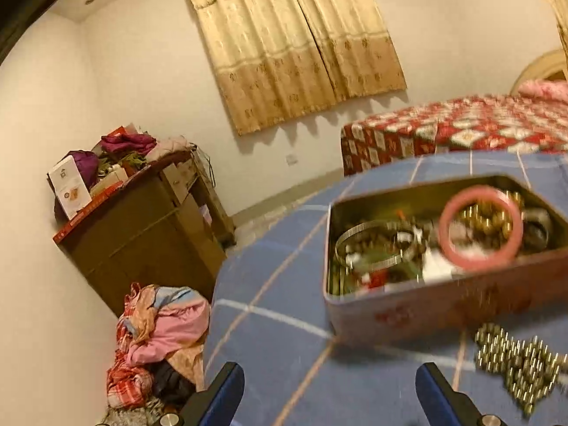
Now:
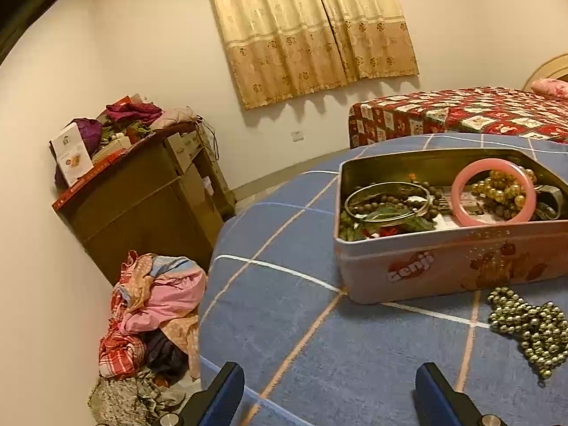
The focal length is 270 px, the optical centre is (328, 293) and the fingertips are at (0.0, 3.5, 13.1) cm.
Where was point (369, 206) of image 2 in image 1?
[358, 247]
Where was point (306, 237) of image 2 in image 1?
[300, 281]
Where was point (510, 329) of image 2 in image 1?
[495, 367]
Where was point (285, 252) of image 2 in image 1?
[280, 298]
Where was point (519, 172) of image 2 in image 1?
[505, 202]
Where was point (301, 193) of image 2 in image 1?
[294, 232]
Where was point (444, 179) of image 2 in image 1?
[433, 209]
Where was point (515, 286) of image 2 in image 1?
[502, 320]
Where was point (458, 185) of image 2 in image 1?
[445, 219]
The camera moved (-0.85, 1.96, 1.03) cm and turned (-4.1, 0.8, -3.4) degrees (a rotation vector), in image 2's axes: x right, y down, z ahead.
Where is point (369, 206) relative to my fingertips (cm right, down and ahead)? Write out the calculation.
In image 1: (358, 247)
Lens distortion: too large to triangulate
Estimated depth ≈ 22.6 cm
Right of the camera ≈ 3.5 cm
Down from the camera ≈ -7.6 cm
From the fingertips = (right, down, depth) - fingertips = (3.5, -7.6, 22.6) - (0.0, 3.5, 13.1) = (3.5, -11.1, 9.5) cm
Between the fingers? no
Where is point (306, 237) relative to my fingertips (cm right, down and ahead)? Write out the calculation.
In image 1: (300, 281)
Lens distortion: small
With the camera's turn undone = (300, 281) rotated by (4.1, -0.8, 3.4) degrees = (297, 260)
Shift in y = 260 - 237 = 23 px
Pixels from centre = 260 - 293 = -33 px
Depth = (focal length · move down - pixels from centre · move ahead) / shift = (270 · 1.96 - (-33) · 1.03) / 23 = (529.2 - (-33.99)) / 23 = 563.19 / 23 = 24.5 cm
Right of the camera = (x - centre x) · depth / focal length = (306 - 328) · 24.5 / 270 = -2.0 cm
Down from the camera = (y - centre y) · depth / focal length = (237 - 293) · 24.5 / 270 = -5.1 cm
From the fingertips = (right, down, depth) - fingertips = (-2.0, -5.1, 24.5) - (0.0, 3.5, 13.1) = (-2.0, -8.6, 11.4) cm
Between the fingers? no
